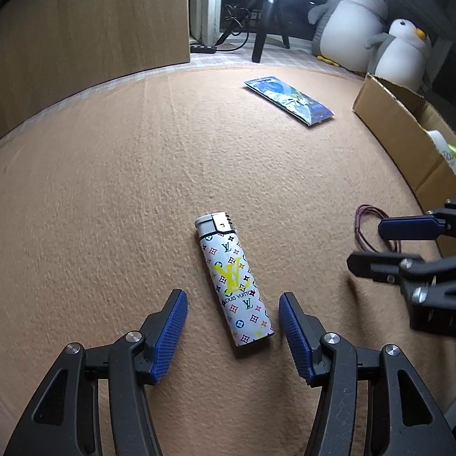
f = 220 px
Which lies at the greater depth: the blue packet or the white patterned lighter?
The blue packet.
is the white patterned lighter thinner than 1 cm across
No.
